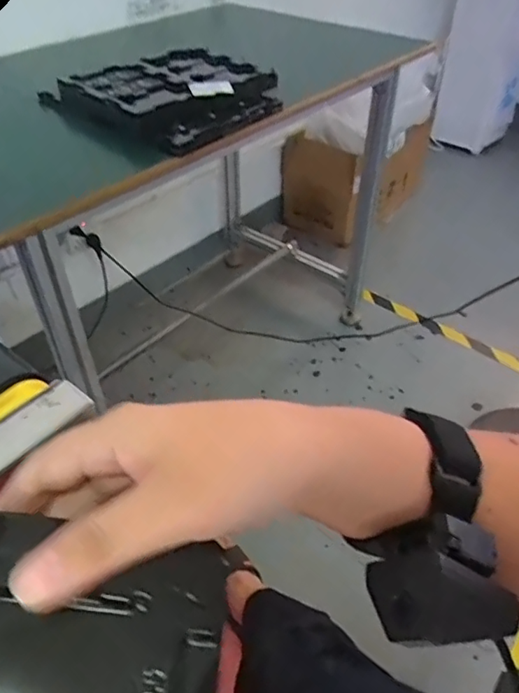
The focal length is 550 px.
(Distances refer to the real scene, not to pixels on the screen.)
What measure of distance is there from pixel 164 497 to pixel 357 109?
151.5cm

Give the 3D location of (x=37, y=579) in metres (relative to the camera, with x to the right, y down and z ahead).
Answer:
(-0.073, 0.076, 0.178)

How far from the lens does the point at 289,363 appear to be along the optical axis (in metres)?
1.53

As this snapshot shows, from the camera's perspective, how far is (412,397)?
143.6 cm

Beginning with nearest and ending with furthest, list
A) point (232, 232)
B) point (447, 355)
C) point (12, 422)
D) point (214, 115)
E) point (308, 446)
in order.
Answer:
point (308, 446), point (12, 422), point (214, 115), point (447, 355), point (232, 232)

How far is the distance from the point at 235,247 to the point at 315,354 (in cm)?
52.0

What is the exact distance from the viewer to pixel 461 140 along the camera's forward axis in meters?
2.52

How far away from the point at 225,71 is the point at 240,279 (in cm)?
87.9

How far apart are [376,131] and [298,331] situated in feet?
2.25

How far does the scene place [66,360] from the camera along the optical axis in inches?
31.38

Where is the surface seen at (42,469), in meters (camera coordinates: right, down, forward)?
(-0.086, 0.049, 0.216)

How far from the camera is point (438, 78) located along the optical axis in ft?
6.77

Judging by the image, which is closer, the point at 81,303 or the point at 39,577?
the point at 39,577

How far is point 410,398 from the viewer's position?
143.2cm

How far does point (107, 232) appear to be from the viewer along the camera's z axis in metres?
1.40

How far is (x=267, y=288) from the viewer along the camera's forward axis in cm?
170.4

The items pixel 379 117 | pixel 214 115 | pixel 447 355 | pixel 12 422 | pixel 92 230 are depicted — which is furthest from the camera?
pixel 447 355

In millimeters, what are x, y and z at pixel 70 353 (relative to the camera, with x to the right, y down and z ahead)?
(-275, 11, 795)

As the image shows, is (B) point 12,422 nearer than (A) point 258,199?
Yes

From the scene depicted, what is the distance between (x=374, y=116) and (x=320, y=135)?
57.8cm

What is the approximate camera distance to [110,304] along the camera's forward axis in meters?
1.57

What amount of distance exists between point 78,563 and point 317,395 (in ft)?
4.43

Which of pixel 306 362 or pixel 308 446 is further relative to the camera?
pixel 306 362
